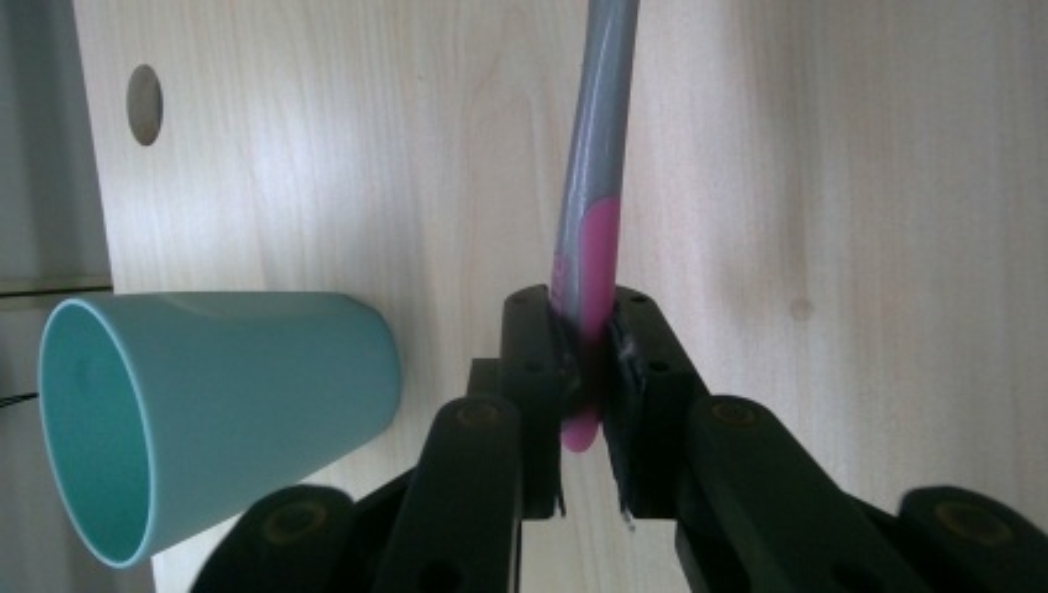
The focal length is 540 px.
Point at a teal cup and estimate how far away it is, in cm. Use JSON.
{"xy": [216, 389], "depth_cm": 16.2}
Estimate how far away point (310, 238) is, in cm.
26.0
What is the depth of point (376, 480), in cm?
25.2
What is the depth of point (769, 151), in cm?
14.8
